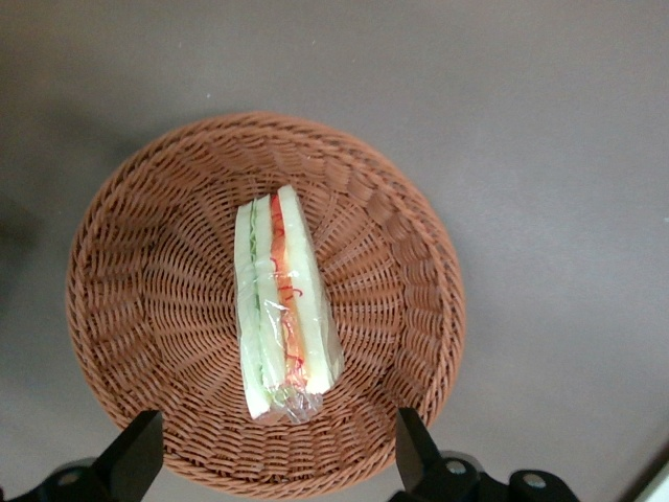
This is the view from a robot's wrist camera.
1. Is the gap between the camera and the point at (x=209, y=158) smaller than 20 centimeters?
no
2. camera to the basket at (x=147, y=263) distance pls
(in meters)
about 0.332 meters
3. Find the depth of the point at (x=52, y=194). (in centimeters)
about 33.9 centimeters
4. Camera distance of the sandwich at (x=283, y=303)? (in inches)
about 9.7 inches
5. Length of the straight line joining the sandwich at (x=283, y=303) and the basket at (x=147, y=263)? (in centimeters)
about 15.2 centimeters
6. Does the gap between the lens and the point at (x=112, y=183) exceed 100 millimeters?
yes
